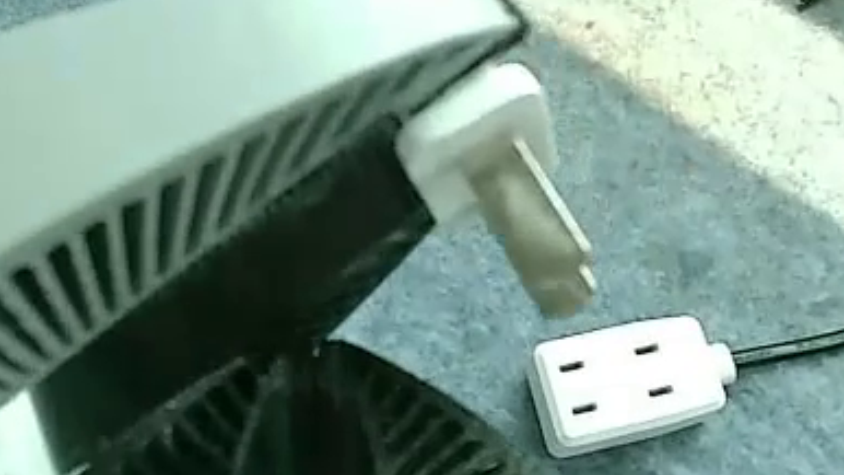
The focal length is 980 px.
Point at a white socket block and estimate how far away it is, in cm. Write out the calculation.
Pixel: (628, 386)
Endpoints: (534, 404), (732, 360)
Apparent size = √((732 - 534)² + (404 - 360)²) = 203 px
Real size ≈ 5.9 cm
Depth = focal length · real size / apparent size = 980 · 5.9 / 203 = 28.5 cm
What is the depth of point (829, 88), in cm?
33.0
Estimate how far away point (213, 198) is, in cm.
9.0
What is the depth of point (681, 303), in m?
0.300
